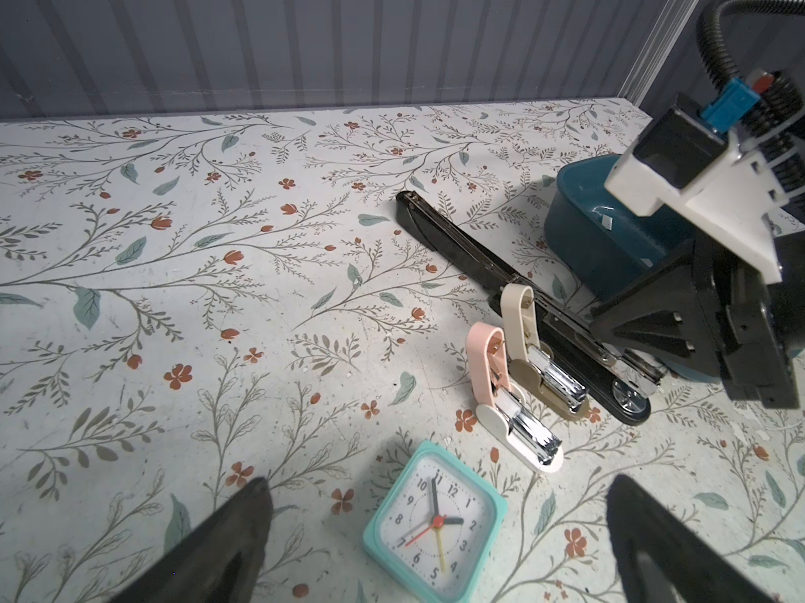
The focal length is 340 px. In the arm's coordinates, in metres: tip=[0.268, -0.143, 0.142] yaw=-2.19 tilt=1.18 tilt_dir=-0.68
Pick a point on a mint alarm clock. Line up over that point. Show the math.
Mint alarm clock: at (435, 521)
Where the gripper would land: (403, 551)
Offset right in the image ≈ 0.017 m
Offset up in the image ≈ 0.012 m
Image right, in the arm's axes = (cos(yaw), sin(yaw)) = (cos(-2.19), sin(-2.19)) = (-0.580, -0.814)
Image up, in the arm's axes = (-sin(yaw), cos(yaw)) = (0.814, -0.580)
Move = offset right × image right + offset up × image up = 0.017 × (-0.580, -0.814) + 0.012 × (0.814, -0.580) = (0.000, -0.021) m
Goal = tip + move = (0.268, -0.143) + (0.000, -0.021) = (0.268, -0.164) m
Distance to move = √(0.000² + (-0.021)²) = 0.021 m
Lined up before the move (within 0.02 m)? 0.021 ≥ 0.02, so no
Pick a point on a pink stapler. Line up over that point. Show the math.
Pink stapler: at (488, 366)
Where the gripper would land: (403, 551)
Offset right in the image ≈ 0.045 m
Offset up in the image ≈ 0.086 m
Image right, in the arm's axes = (cos(yaw), sin(yaw)) = (cos(-2.19), sin(-2.19)) = (-0.580, -0.814)
Image up, in the arm's axes = (-sin(yaw), cos(yaw)) = (0.814, -0.580)
Move = offset right × image right + offset up × image up = 0.045 × (-0.580, -0.814) + 0.086 × (0.814, -0.580) = (0.044, -0.087) m
Goal = tip + move = (0.268, -0.143) + (0.044, -0.087) = (0.312, -0.230) m
Distance to move = √(0.044² + (-0.087)²) = 0.097 m
Lined up before the move (within 0.02 m)? 0.097 ≥ 0.02, so no
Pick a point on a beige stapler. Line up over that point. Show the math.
Beige stapler: at (522, 323)
Where the gripper would land: (403, 551)
Offset right in the image ≈ 0.080 m
Offset up in the image ≈ 0.131 m
Image right, in the arm's axes = (cos(yaw), sin(yaw)) = (cos(-2.19), sin(-2.19)) = (-0.580, -0.814)
Image up, in the arm's axes = (-sin(yaw), cos(yaw)) = (0.814, -0.580)
Move = offset right × image right + offset up × image up = 0.080 × (-0.580, -0.814) + 0.131 × (0.814, -0.580) = (0.060, -0.141) m
Goal = tip + move = (0.268, -0.143) + (0.060, -0.141) = (0.328, -0.284) m
Distance to move = √(0.060² + (-0.141)²) = 0.153 m
Lined up before the move (within 0.02 m)? 0.153 ≥ 0.02, so no
